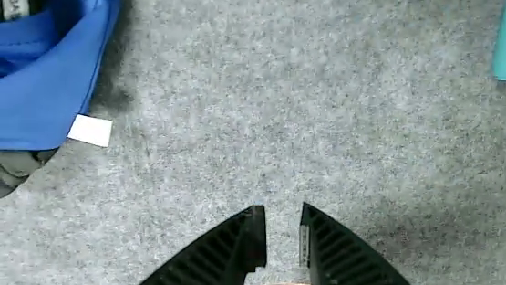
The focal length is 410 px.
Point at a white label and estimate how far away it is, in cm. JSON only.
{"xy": [90, 131], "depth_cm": 20.0}
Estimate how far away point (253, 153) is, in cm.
22.5
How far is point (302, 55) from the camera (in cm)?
20.3
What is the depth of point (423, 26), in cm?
19.7
